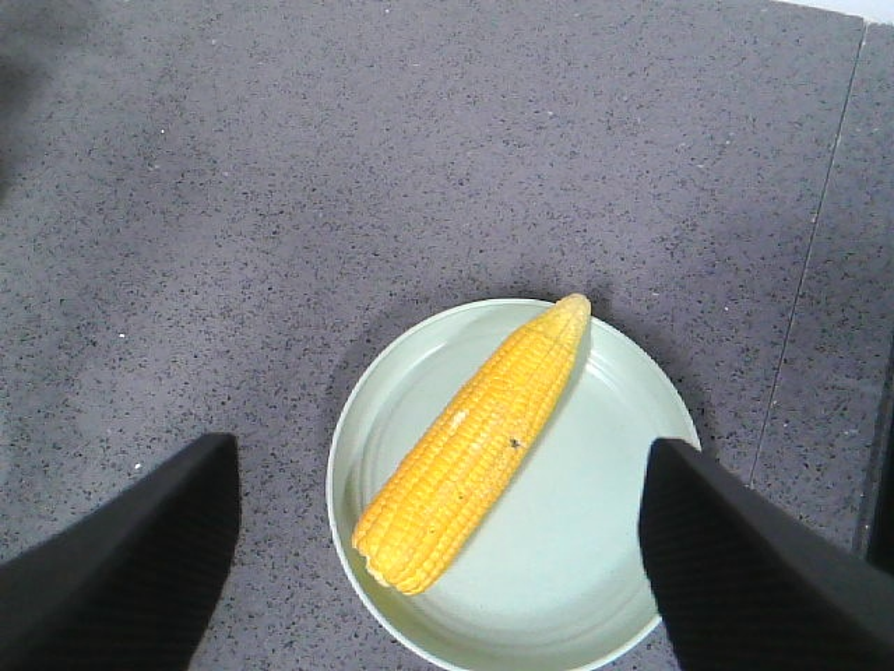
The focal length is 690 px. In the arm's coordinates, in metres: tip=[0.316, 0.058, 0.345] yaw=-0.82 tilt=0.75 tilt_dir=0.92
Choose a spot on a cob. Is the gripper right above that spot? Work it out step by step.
Cob: pixel (444, 485)
Where the gripper would land: (513, 550)
Error right in the image ≈ -0.031 m
Error up in the image ≈ 0.028 m
Image right, in the arm's axes = (cos(yaw), sin(yaw)) = (cos(-0.82), sin(-0.82)) = (0.682, -0.731)
Image up, in the arm's axes = (-sin(yaw), cos(yaw)) = (0.731, 0.682)
Move = error right * image right + error up * image up = -0.031 * (0.682, -0.731) + 0.028 * (0.731, 0.682) = (-0.001, 0.042) m
Goal = tip + move = (0.316, 0.058) + (-0.001, 0.042) = (0.315, 0.100) m
Distance to move = sqrt((-0.001)^2 + 0.042^2) = 0.042 m
Lined up (within 0.02 m)? 0.042 >= 0.02, so no
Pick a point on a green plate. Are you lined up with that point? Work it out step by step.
Green plate: pixel (545, 593)
Where the gripper would land: (513, 550)
Error right in the image ≈ 0.016 m
Error up in the image ≈ -0.020 m
Image right, in the arm's axes = (cos(yaw), sin(yaw)) = (cos(-0.82), sin(-0.82)) = (0.682, -0.731)
Image up, in the arm's axes = (-sin(yaw), cos(yaw)) = (0.731, 0.682)
Move = error right * image right + error up * image up = 0.016 * (0.682, -0.731) + (-0.020) * (0.731, 0.682) = (-0.004, -0.025) m
Goal = tip + move = (0.316, 0.058) + (-0.004, -0.025) = (0.312, 0.033) m
Distance to move = sqrt((-0.004)^2 + (-0.025)^2) = 0.025 m
Lined up (within 0.02 m)? 0.025 >= 0.02, so no
